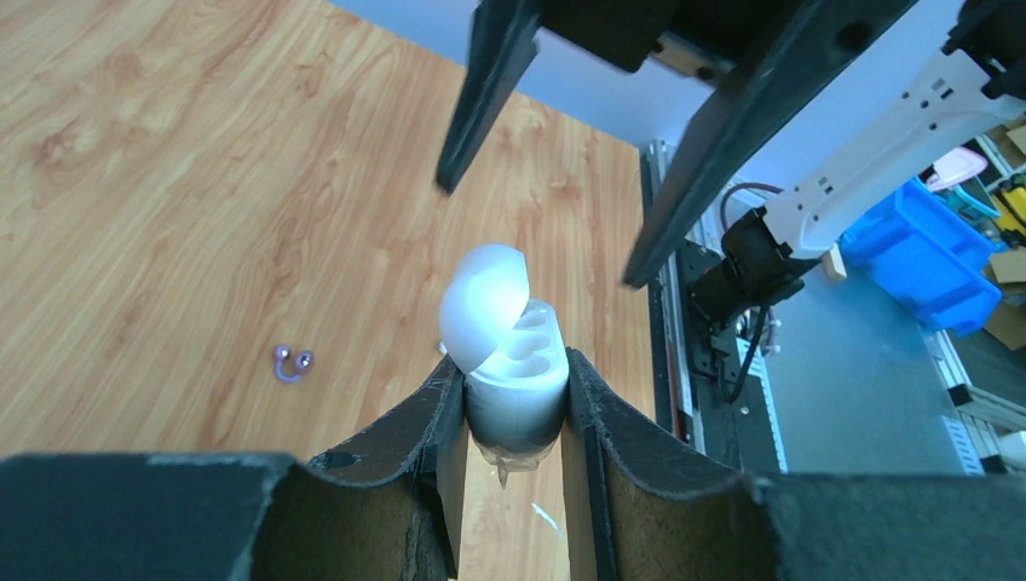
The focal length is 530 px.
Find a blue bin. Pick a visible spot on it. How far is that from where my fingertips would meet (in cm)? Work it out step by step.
Where the fingertips would meet: at (517, 357), depth: about 14.9 cm
Blue bin: at (926, 248), depth: about 78.8 cm
Ahead = object depth - fingertip depth = 78.8 - 14.9 = 63.9 cm
Right of the fingertips: about 61.6 cm
Down from the fingertips: about -8.9 cm
Distance = sqrt(ahead^2 + right^2 + down^2) = sqrt(63.9^2 + 61.6^2 + (-8.9)^2) = 89.2 cm
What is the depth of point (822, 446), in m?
0.596
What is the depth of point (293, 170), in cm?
48.9
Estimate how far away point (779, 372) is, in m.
0.636
